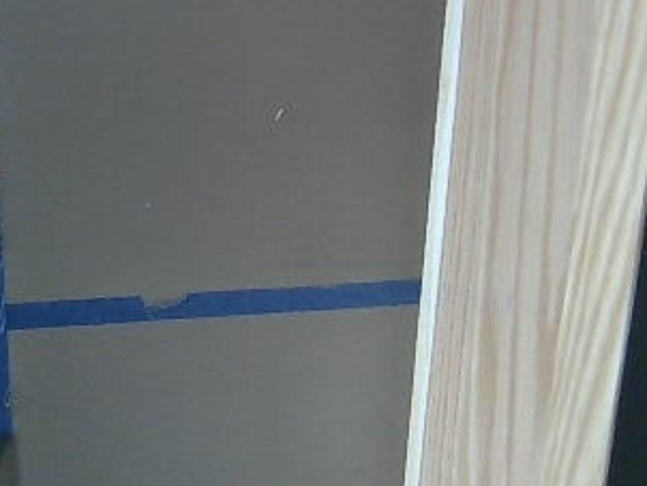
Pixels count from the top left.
how much farther the surface at (412, 7) is than the surface at (502, 390):
2.1 inches
the surface at (174, 435) distance to camera:
14.9 inches
estimated depth of the surface at (403, 33):
14.5 inches
nearer item, the surface at (311, 399) vs the surface at (637, 114):
The surface at (637, 114)
the surface at (215, 354) z-depth:
14.8 inches
3D distance between the surface at (311, 399) and the surface at (403, 33):
5.6 inches
